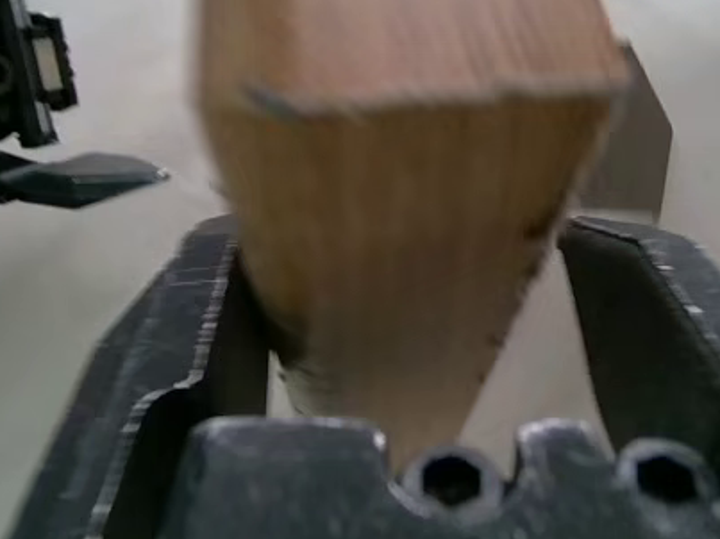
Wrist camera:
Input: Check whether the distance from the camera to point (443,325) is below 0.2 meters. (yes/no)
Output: Yes
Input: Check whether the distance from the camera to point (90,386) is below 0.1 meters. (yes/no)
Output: Yes
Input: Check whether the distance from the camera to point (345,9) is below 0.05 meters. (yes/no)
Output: No
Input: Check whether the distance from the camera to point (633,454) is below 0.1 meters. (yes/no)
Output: Yes
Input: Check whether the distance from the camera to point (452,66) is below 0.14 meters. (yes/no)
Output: Yes
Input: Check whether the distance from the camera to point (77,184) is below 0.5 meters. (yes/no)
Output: Yes
